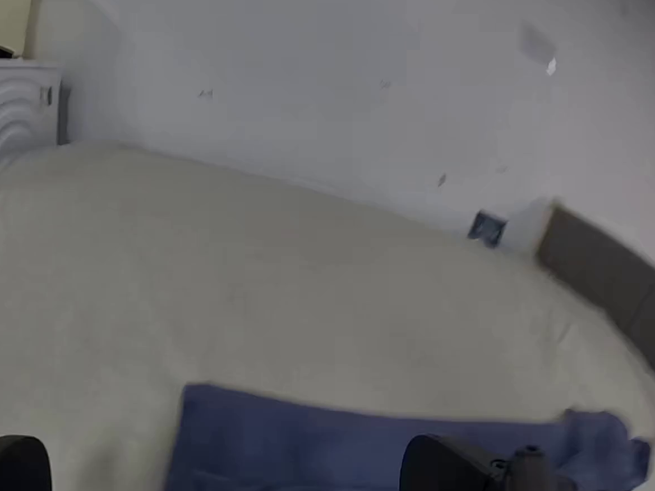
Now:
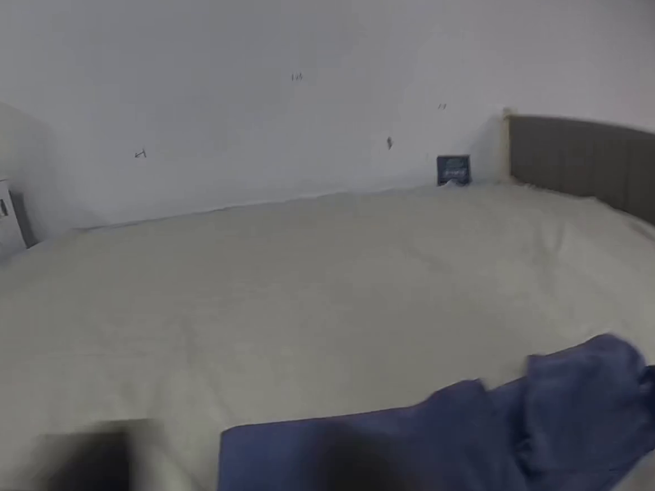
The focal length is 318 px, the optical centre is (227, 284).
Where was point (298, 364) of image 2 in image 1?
[345, 354]
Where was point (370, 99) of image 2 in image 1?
[441, 134]
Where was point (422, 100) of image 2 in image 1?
[487, 156]
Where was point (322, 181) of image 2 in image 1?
[368, 189]
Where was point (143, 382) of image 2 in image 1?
[189, 323]
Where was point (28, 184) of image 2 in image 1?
[83, 82]
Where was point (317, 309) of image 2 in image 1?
[363, 310]
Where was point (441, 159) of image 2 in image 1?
[481, 215]
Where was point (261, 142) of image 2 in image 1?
[327, 129]
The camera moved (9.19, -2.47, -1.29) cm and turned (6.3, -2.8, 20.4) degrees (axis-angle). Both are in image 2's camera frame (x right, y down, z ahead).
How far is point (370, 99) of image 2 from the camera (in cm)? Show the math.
Same point in image 1: (441, 134)
Lens distortion: too large to triangulate
Depth ~ 102.0 cm
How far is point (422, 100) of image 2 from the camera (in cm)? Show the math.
Same point in image 1: (487, 156)
Lens distortion: too large to triangulate
Depth ~ 99.0 cm
